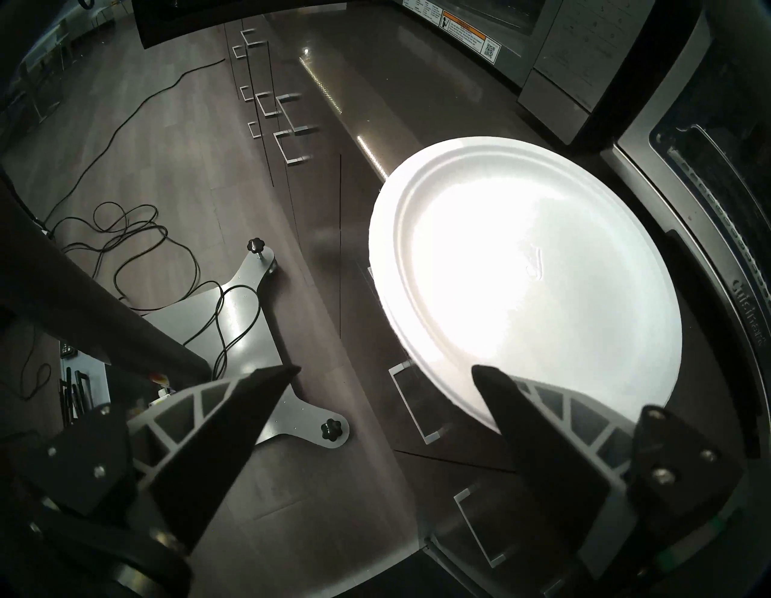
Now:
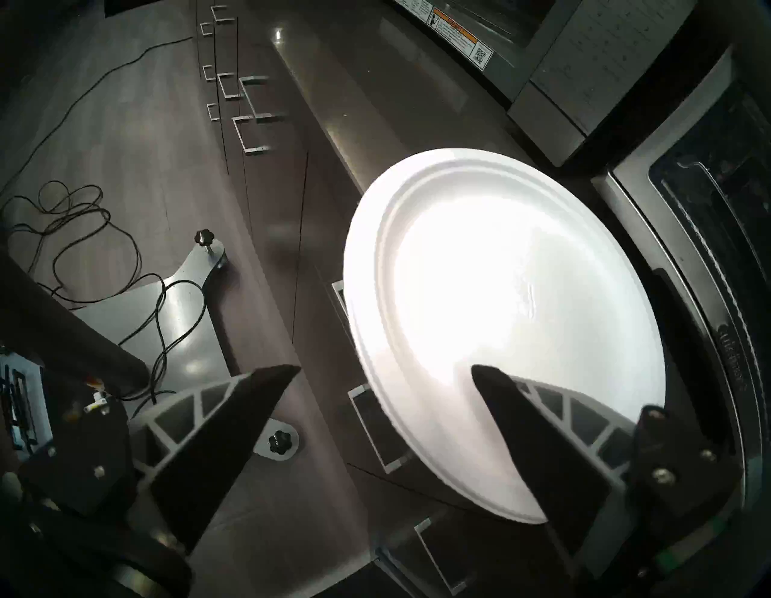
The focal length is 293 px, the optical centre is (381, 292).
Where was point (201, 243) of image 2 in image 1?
[254, 250]
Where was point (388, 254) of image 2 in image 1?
[406, 231]
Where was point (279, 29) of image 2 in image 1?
[306, 48]
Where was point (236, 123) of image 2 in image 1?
[277, 138]
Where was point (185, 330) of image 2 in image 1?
[242, 330]
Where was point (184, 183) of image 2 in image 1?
[234, 198]
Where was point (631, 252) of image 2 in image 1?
[644, 218]
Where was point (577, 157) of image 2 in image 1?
[584, 134]
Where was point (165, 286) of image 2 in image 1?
[223, 291]
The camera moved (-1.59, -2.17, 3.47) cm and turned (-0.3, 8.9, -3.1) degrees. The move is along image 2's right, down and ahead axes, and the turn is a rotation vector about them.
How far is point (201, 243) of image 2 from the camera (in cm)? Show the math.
Match in image 1: (254, 250)
Lens distortion: too large to triangulate
Depth ≈ 86.5 cm
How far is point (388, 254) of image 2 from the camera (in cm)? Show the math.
Match in image 1: (406, 231)
Lens distortion: small
With the camera's turn undone = (406, 231) rotated by (0.3, -8.9, 3.1) degrees = (364, 230)
Parallax in x = 364 - 388 = -24 px
Pixels from centre = 364 - 381 = -17 px
Depth = (focal length * move right - pixels from centre * move ahead) / parallax = (293 * (-1.59) - (-17) * 3.47) / (-24) = (-465.87 - (-58.99)) / (-24) = -406.88 / (-24) = 17.0 cm
